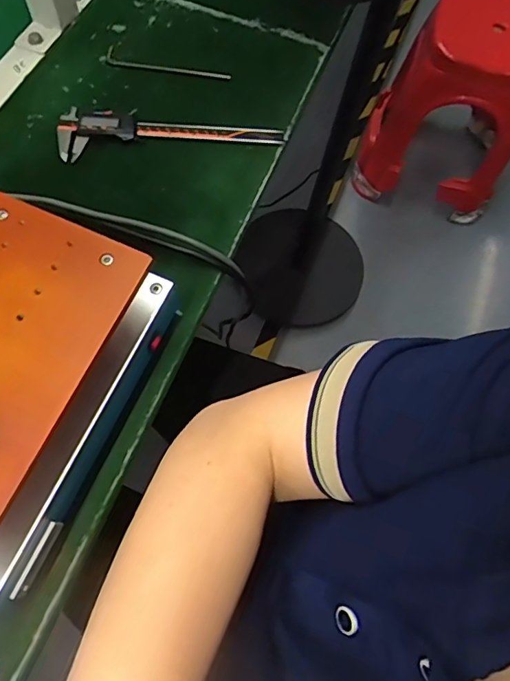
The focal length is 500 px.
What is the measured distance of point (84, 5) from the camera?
0.56 meters

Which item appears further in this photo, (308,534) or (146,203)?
(146,203)

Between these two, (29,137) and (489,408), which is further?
(29,137)

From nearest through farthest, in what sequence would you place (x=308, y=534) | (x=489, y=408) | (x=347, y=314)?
1. (x=489, y=408)
2. (x=308, y=534)
3. (x=347, y=314)

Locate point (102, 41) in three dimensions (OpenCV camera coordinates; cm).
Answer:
(-17.9, -35.0, 54.1)

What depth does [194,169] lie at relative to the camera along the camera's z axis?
1.602 ft

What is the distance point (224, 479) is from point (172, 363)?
0.16 metres

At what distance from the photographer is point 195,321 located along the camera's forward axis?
440 millimetres

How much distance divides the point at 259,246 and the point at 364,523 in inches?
42.54

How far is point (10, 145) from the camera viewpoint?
1.591 feet

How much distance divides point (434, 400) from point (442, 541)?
6.2 centimetres

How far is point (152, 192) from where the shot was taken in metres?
0.47

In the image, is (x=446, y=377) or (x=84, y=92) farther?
(x=84, y=92)

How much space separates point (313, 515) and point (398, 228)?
1193mm

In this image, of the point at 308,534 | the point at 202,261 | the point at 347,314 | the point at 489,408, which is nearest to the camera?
the point at 489,408

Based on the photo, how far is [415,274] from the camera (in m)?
1.42

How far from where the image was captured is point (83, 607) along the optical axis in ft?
1.87

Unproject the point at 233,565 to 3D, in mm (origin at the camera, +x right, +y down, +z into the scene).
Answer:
(-12, 114, 266)

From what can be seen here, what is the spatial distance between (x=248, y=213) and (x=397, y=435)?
0.29 m

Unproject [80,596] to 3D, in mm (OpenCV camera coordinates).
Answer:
(-197, 283, 573)

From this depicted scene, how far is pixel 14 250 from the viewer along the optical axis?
0.33 m

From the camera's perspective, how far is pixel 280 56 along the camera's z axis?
558mm

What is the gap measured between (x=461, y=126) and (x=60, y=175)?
1355mm
